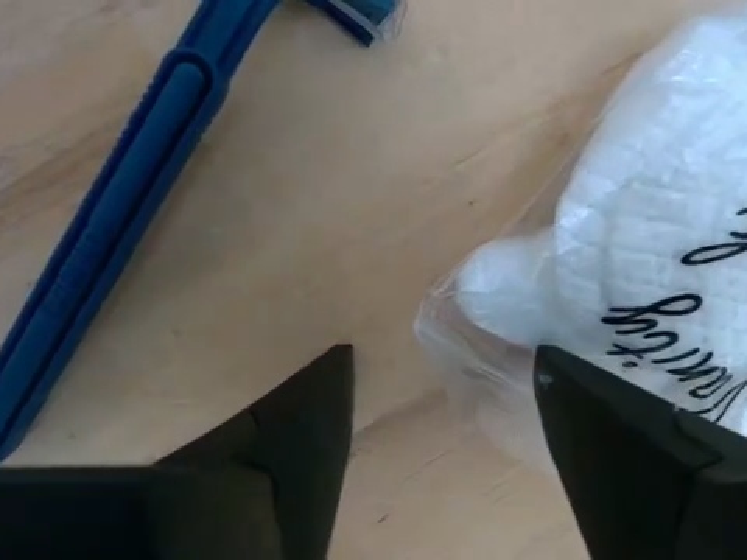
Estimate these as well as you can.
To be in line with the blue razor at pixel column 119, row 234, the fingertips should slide 2 inches to the left.
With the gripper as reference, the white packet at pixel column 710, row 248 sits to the right.
